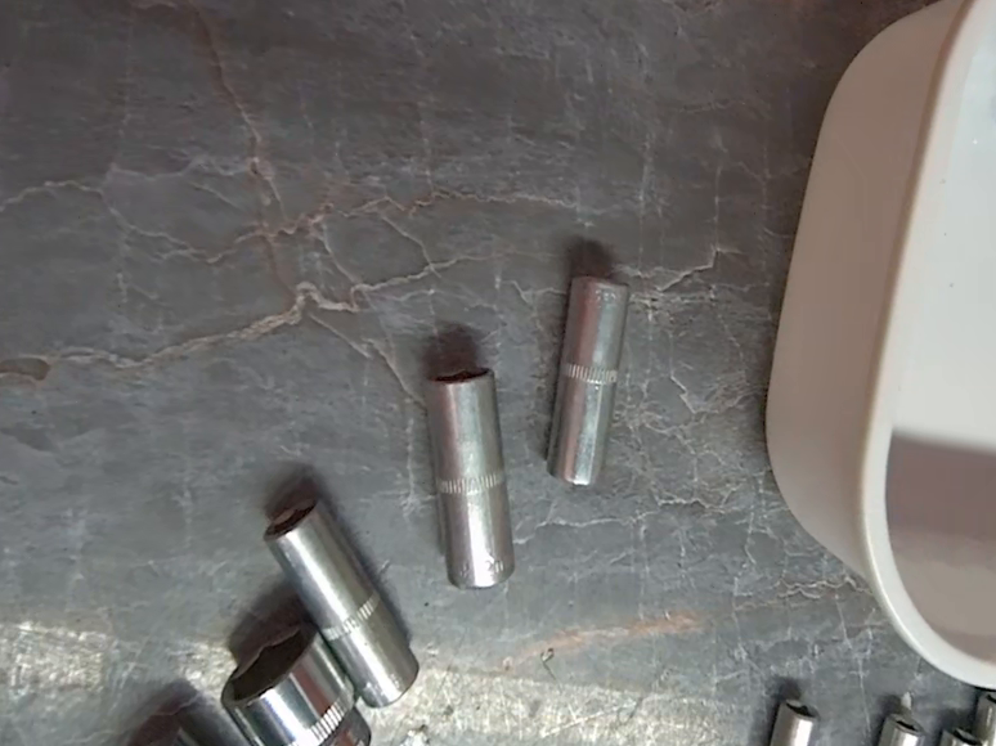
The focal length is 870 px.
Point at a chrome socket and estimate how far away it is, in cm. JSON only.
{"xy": [341, 594], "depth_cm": 20.0}
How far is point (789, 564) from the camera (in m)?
0.25
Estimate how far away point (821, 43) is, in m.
0.24
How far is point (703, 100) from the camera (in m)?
0.23
